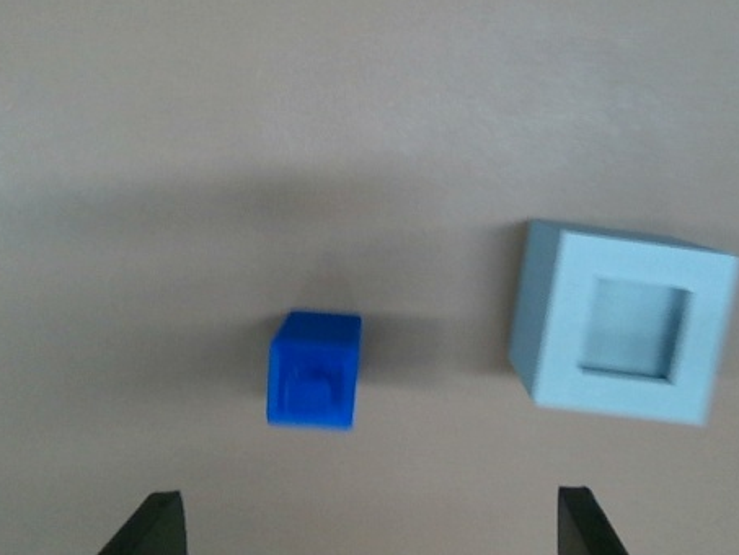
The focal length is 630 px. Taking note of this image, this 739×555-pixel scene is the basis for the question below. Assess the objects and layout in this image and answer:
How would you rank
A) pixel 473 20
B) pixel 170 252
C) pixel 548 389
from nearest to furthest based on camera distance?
pixel 548 389 → pixel 473 20 → pixel 170 252

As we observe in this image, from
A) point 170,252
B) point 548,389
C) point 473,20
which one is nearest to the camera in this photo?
point 548,389

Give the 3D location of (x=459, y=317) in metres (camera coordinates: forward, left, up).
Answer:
(0.390, -0.056, -0.025)

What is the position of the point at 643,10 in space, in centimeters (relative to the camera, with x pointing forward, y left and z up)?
(35.2, -16.0, 15.6)

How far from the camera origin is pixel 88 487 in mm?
420

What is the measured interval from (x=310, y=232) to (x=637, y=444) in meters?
0.25

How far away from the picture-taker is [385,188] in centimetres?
37.7

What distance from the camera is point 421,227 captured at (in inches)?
14.98

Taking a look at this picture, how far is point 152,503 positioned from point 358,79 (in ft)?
0.93

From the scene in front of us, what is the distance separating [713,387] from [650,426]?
0.05m

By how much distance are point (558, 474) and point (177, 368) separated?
255 millimetres

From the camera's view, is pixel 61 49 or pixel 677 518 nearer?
pixel 61 49

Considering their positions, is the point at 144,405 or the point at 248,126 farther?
the point at 144,405

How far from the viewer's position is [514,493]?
41.0 centimetres

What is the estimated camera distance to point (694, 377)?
312 millimetres

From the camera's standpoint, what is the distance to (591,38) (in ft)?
1.17

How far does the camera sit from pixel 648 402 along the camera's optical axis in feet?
1.04

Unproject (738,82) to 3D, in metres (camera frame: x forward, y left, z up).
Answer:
(0.357, -0.220, 0.117)

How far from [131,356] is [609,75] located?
33.7cm

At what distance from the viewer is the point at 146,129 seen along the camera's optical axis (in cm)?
37.6

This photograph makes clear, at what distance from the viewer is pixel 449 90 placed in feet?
1.20

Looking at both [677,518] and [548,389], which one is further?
[677,518]

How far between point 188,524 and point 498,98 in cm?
33.6
